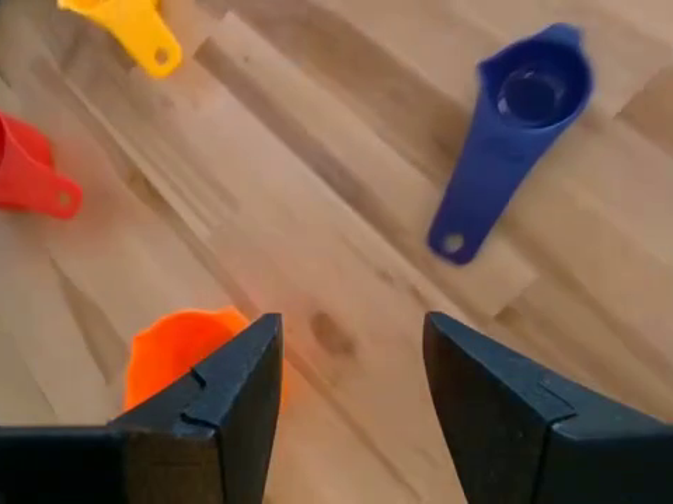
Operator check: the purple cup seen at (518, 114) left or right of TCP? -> right
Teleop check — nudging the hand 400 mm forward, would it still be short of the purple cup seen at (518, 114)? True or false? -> false
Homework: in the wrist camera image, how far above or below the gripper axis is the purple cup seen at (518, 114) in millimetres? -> up by 40 mm
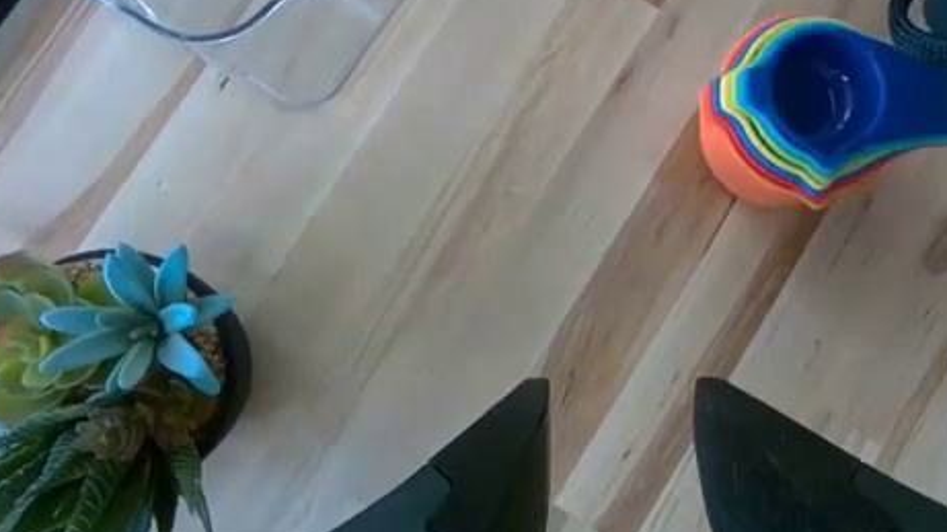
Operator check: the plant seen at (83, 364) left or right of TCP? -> left
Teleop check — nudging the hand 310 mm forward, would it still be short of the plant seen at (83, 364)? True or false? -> false
